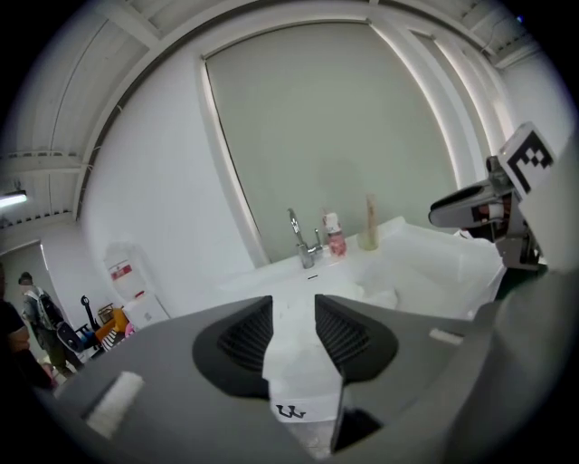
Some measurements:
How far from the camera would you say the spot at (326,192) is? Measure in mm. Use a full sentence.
Along the camera's viewing axis, the spot at (326,192) is 693mm out.
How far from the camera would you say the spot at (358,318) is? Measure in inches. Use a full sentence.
The depth of the spot at (358,318) is 2.4in.
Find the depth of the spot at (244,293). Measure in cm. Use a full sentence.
In camera coordinates, the spot at (244,293) has a depth of 55.2cm.
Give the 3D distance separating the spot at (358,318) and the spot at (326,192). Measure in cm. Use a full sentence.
distance from the spot at (358,318) to the spot at (326,192) is roughly 69.3cm
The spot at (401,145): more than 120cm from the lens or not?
no
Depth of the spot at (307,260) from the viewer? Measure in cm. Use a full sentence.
The spot at (307,260) lies at roughly 53.2cm from the camera.
